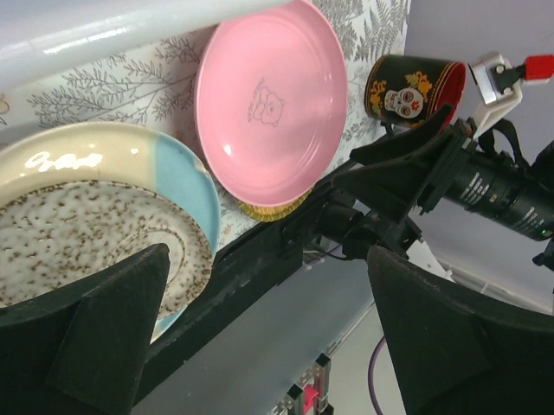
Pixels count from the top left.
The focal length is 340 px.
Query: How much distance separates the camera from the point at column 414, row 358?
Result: I'd estimate 10.2 centimetres.
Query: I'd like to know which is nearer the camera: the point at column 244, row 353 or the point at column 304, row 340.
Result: The point at column 244, row 353 is in front.
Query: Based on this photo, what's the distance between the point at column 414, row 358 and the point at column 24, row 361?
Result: 9.9 centimetres or so.
